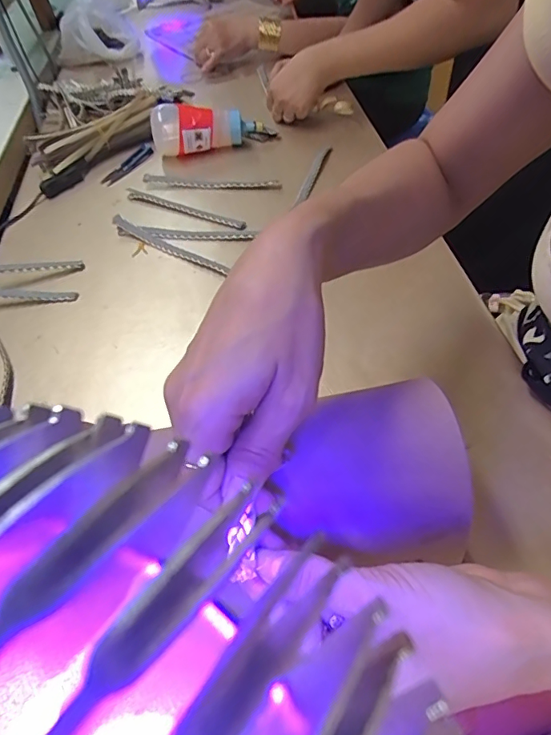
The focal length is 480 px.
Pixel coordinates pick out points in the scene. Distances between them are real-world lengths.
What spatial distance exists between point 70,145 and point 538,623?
74.8cm

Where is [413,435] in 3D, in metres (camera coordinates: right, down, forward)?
(0.074, 0.037, 0.257)

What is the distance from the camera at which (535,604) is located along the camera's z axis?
18.2cm

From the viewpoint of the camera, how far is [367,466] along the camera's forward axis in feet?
0.839

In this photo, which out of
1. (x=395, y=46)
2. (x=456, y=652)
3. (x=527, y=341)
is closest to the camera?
(x=456, y=652)

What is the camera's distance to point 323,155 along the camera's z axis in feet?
2.128

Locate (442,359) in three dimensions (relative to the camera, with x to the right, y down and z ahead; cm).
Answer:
(14.7, -0.7, 42.4)

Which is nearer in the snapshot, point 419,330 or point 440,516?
point 440,516

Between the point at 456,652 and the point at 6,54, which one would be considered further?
the point at 6,54

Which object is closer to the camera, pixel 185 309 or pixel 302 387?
pixel 302 387

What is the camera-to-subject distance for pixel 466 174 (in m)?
0.323

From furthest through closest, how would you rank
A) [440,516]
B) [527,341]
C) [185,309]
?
[185,309] > [527,341] > [440,516]

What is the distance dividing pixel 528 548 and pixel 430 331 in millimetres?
199

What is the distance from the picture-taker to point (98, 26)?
947 mm

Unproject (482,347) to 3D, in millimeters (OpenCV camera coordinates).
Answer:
(184, -17, 428)

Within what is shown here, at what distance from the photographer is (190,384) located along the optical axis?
20.0cm

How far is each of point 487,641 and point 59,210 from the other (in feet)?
2.235

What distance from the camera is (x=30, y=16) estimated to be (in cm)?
108.5

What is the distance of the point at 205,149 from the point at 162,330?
34.7 cm

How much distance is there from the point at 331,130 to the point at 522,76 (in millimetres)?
477

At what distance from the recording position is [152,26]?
3.640 feet

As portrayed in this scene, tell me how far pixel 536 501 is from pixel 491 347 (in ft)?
0.469

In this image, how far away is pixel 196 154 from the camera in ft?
2.279
